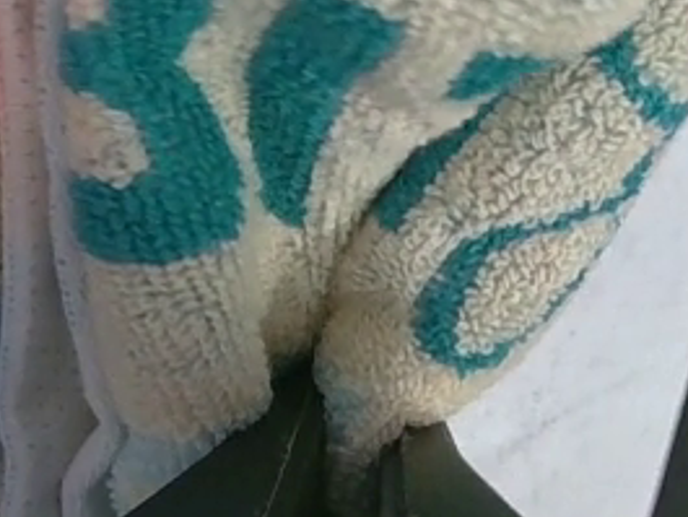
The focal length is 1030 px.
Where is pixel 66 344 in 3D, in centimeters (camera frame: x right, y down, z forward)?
(-3.3, 1.0, 12.2)

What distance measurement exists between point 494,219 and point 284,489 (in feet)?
0.116

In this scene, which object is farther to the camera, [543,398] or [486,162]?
[543,398]

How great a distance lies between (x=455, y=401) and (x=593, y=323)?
12.5cm

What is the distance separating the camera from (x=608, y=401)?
25.6 centimetres

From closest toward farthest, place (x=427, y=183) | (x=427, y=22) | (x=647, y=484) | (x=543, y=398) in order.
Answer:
(x=427, y=22)
(x=427, y=183)
(x=543, y=398)
(x=647, y=484)

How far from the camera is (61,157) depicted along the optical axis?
0.101 m

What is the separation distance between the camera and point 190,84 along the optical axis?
0.094m

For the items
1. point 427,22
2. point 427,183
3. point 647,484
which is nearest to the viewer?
point 427,22

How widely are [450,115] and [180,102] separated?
0.025 meters

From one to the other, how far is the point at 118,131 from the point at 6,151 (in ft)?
0.070

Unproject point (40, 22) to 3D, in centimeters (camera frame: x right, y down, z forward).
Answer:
(-3.0, -2.3, 10.3)

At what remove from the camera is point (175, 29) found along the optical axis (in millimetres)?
91

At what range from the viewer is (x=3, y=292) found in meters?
0.118

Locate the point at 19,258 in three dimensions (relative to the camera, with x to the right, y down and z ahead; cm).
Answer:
(-3.6, 0.0, 11.5)

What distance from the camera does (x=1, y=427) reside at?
0.123m

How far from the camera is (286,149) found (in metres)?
0.100

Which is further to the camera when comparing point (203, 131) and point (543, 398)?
point (543, 398)

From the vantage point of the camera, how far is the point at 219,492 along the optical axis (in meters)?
0.096

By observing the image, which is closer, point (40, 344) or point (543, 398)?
point (40, 344)

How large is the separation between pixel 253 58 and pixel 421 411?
46 millimetres

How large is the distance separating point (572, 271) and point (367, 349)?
0.025 metres

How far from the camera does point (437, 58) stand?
0.089 meters
